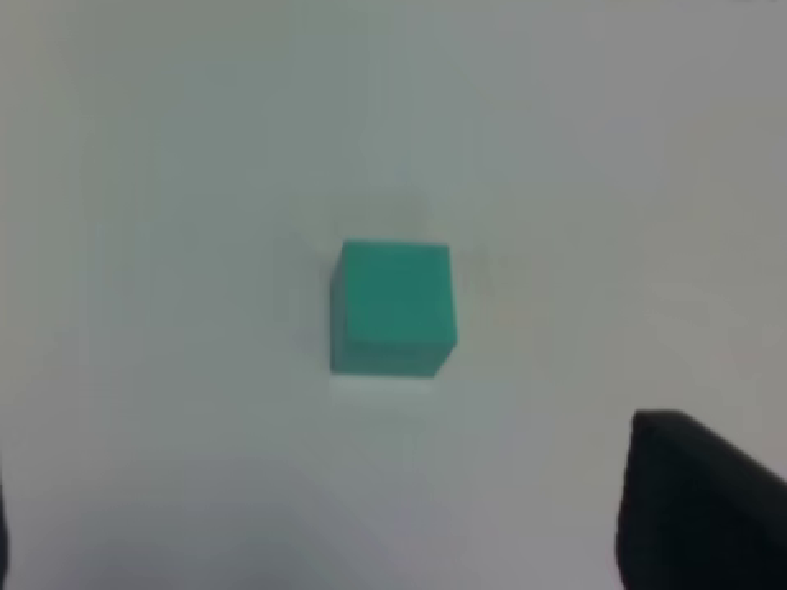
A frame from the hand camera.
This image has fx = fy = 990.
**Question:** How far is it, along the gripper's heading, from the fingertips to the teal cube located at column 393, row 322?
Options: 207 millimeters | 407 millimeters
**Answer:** 207 millimeters

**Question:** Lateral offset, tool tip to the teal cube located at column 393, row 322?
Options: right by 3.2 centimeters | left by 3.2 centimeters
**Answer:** right by 3.2 centimeters

